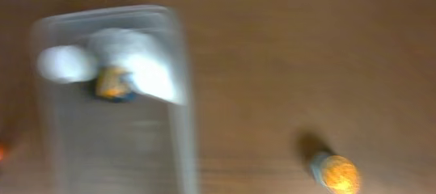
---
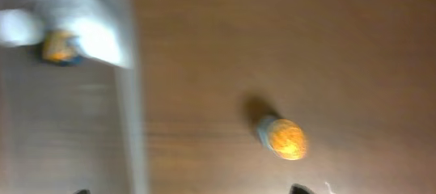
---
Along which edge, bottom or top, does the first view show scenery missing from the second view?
top

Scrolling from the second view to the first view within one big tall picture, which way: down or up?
up

